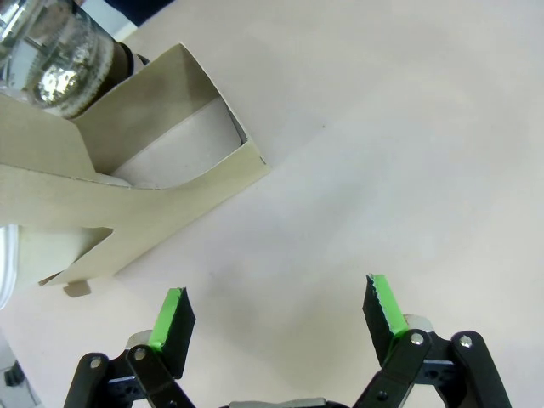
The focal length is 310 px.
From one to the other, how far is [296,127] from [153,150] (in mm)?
131

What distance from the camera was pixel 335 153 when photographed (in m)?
0.242

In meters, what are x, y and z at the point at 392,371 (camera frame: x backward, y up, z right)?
(-0.073, -0.045, 0.033)

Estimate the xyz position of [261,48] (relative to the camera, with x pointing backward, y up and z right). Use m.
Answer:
(-0.258, 0.147, -0.010)

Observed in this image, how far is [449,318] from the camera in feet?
0.710

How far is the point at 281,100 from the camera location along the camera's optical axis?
25.2cm

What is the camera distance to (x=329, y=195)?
0.240 meters

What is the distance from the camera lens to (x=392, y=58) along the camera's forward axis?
24.0cm

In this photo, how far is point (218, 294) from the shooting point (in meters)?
0.247

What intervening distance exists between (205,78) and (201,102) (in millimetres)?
36

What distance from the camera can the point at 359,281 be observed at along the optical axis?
0.231 metres

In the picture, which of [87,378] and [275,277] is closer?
[87,378]

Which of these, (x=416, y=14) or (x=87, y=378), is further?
(x=416, y=14)

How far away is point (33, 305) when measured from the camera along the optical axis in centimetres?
27.9

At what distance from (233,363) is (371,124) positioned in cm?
23.2

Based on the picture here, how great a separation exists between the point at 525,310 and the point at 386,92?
0.787 ft

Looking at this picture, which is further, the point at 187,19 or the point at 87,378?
the point at 187,19
